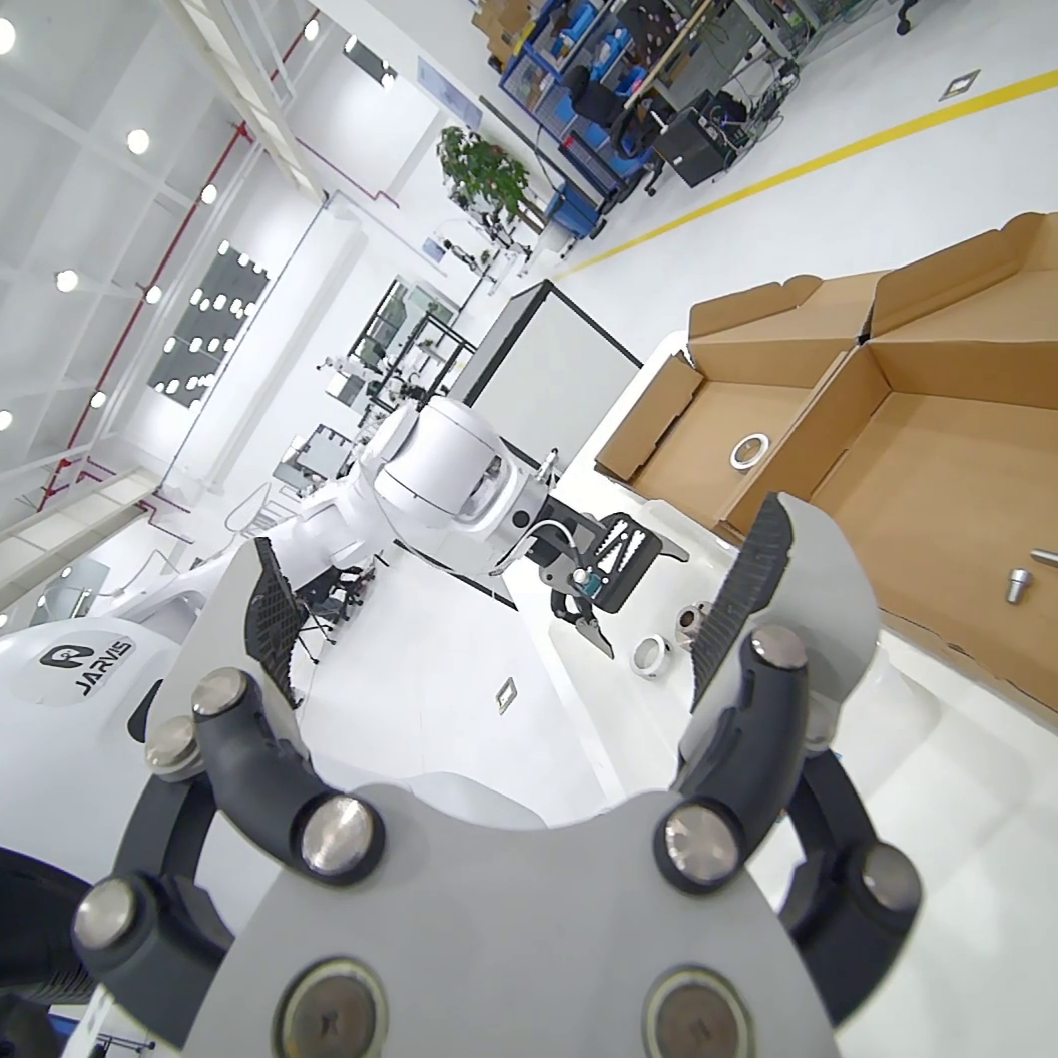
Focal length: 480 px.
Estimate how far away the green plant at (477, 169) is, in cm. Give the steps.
Actual size: about 95.8 cm
Endpoints: (437, 155), (525, 187)
Size in the image = sqrt((525 - 437)^2 + (187 - 155)^2) = 94 px
Depth = focal length * actual size / size in the image = 480 * 95.8 / 94 = 489.2 cm
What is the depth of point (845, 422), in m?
0.458
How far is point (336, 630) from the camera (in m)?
4.959
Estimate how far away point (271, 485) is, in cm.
573.6
